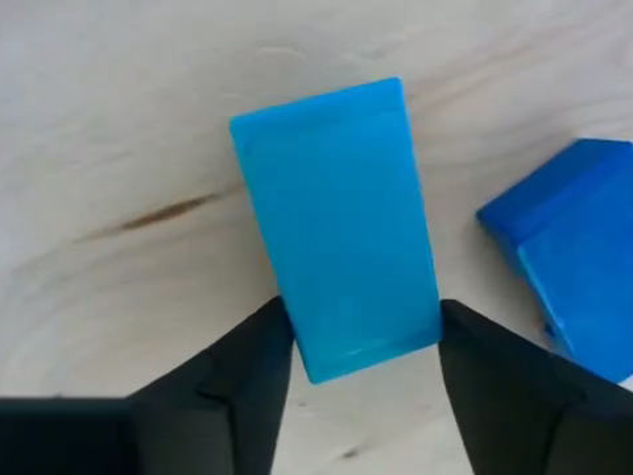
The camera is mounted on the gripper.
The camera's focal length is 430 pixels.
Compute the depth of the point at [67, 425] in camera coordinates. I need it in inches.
1.4 inches
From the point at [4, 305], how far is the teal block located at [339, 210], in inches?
3.1 inches
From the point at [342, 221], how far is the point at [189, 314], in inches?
1.7 inches
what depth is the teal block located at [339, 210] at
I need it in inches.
3.4 inches
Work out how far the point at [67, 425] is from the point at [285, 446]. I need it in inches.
3.7 inches
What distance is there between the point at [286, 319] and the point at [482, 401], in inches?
1.7 inches
